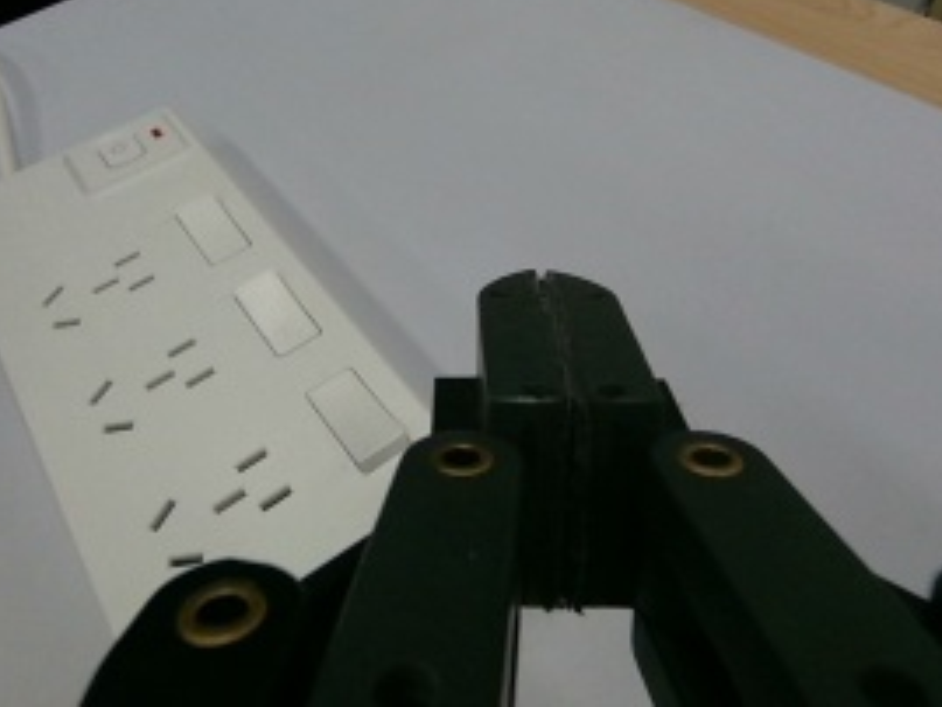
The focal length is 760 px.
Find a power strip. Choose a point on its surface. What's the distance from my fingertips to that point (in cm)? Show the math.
Where the fingertips would meet: pixel (535, 331), depth: about 11.2 cm
Power strip: pixel (222, 407), depth: about 19.5 cm
Forward = object depth - fingertip depth = 19.5 - 11.2 = 8.3 cm
Right of the fingertips: about -7.4 cm
Down from the fingertips: about 2.5 cm
Total distance = sqrt(forward^2 + right^2 + down^2) = sqrt(8.3^2 + (-7.4)^2 + 2.5^2) = 11.4 cm
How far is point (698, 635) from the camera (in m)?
0.062
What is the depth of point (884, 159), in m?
0.275
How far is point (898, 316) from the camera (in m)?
0.228
